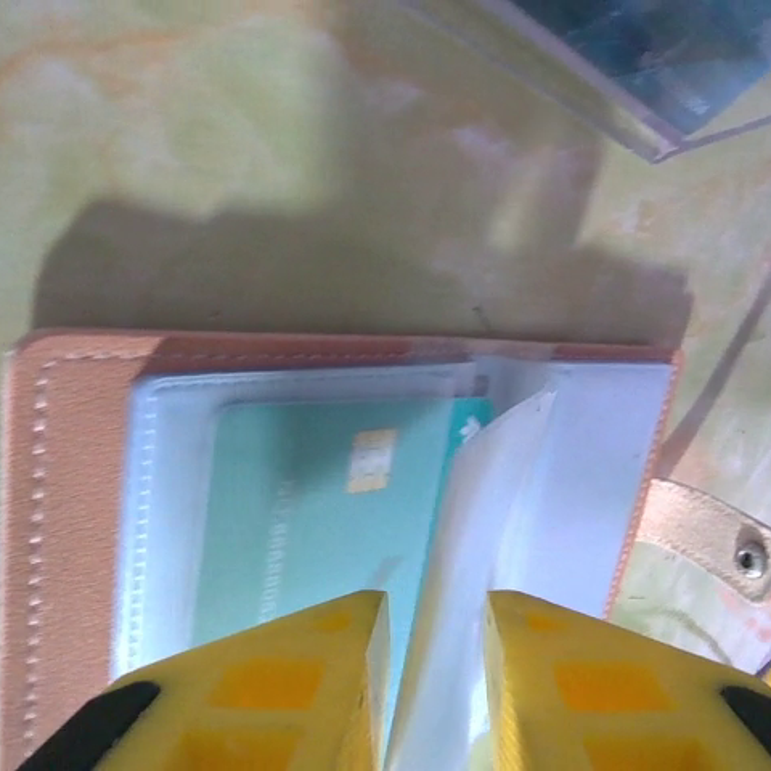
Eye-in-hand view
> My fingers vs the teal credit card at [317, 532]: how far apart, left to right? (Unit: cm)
2.1 cm to the left.
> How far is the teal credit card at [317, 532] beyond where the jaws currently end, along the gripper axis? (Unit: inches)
0.6 in.
